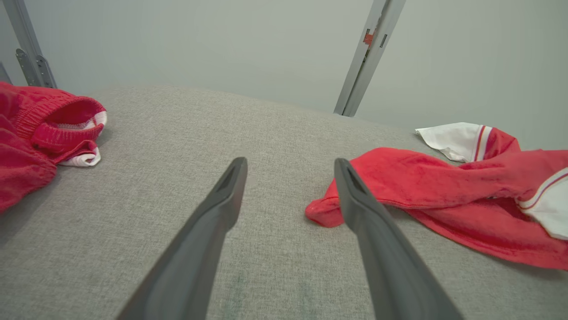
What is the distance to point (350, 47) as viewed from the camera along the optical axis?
61.3 centimetres

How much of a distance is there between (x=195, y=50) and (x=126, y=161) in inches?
20.55

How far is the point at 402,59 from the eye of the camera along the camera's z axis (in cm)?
62.4

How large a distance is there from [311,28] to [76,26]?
674 mm

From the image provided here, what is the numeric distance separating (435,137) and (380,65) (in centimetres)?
34.8

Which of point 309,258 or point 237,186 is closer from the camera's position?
point 237,186

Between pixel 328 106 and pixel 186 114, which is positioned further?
pixel 328 106

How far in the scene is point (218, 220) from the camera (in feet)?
0.242

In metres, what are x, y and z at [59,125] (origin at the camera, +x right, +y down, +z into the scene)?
(-0.229, -0.028, 0.212)

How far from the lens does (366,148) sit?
32.5cm

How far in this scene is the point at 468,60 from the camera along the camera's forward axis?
2.011 feet

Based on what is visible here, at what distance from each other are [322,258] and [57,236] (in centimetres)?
20.2

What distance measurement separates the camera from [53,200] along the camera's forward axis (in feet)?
0.563

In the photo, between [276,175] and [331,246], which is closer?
[331,246]

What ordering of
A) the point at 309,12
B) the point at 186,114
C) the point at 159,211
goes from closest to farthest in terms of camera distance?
the point at 159,211
the point at 186,114
the point at 309,12

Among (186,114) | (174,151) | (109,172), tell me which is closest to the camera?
(109,172)

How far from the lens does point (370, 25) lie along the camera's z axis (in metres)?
0.580

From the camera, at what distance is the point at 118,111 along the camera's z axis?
0.287m

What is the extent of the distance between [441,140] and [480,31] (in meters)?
0.452

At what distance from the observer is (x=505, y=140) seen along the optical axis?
321 mm

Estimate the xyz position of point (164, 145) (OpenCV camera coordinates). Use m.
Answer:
(-0.135, -0.009, 0.246)

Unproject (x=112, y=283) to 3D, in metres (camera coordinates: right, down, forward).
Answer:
(-0.114, 0.086, 0.138)

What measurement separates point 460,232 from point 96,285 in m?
0.314
